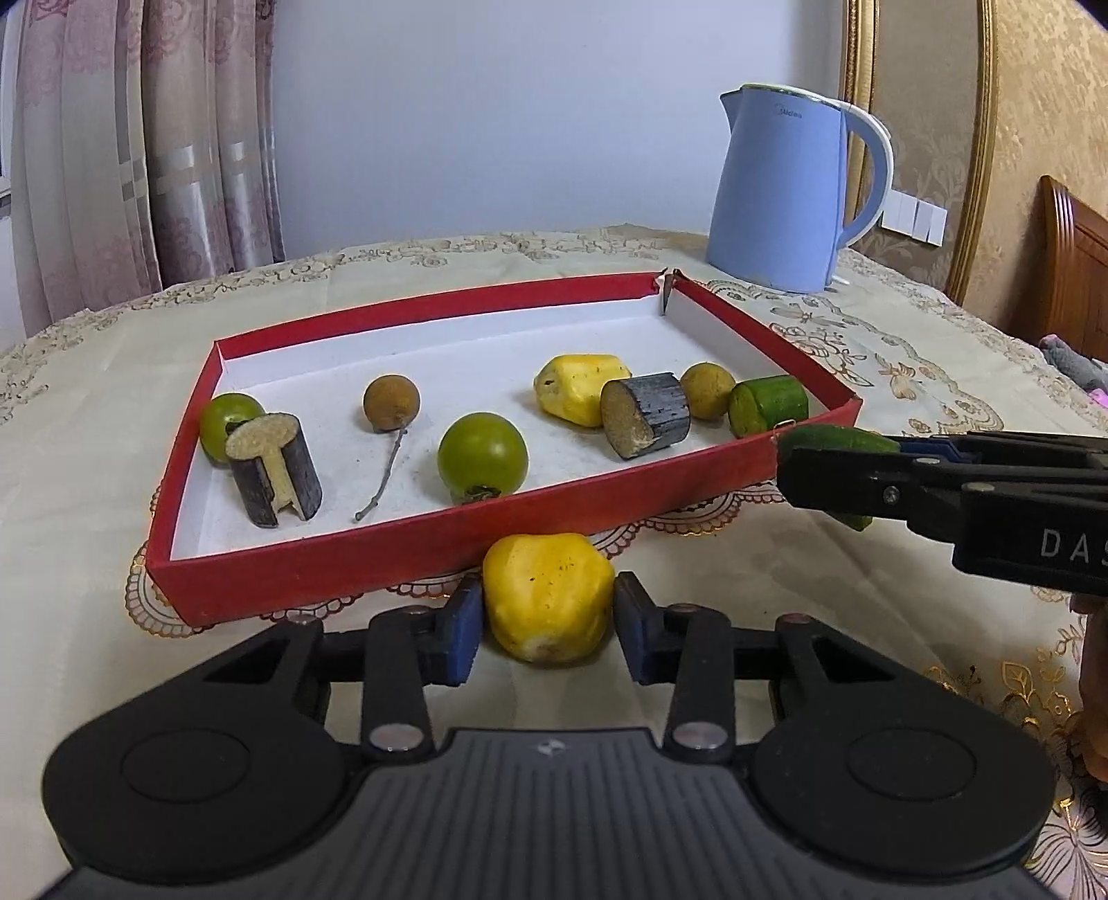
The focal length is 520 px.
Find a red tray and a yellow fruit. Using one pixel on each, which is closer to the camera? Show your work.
Red tray: at (416, 558), depth ≈ 16.3 cm
Yellow fruit: at (548, 599), depth ≈ 13.8 cm
Compare the depths: 13.8 < 16.3
Closer to the camera: yellow fruit
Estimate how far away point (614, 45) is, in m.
0.81
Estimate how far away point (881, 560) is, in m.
0.19
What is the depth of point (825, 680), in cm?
6.6
